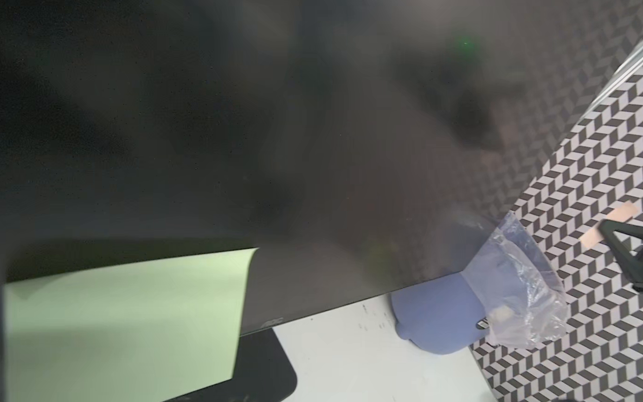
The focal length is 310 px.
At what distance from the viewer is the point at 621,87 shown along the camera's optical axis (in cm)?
59.9

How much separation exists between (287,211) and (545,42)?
0.614ft

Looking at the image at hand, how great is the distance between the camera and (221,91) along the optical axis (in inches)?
4.45

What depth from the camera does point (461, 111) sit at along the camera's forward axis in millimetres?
183

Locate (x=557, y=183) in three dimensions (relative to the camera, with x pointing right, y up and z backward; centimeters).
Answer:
(57.4, 4.3, -67.0)

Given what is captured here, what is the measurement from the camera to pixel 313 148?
0.147 metres

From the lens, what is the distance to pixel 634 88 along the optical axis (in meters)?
0.583

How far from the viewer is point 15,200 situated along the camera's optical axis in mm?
104

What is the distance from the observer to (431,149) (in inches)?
7.55

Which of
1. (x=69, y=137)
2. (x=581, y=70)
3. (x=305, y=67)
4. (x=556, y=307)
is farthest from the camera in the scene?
(x=556, y=307)

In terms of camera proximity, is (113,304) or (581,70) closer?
(113,304)

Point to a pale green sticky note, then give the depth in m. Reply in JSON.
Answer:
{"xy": [123, 341], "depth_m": 0.140}

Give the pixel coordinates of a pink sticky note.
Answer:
(625,214)

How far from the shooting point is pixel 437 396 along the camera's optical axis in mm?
520

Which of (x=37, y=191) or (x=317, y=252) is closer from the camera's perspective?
(x=37, y=191)

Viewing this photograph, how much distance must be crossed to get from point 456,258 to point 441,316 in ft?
0.594

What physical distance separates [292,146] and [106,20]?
6.7 centimetres

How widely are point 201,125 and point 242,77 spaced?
0.021 metres

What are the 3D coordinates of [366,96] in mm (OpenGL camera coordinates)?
(22, 44, -143)
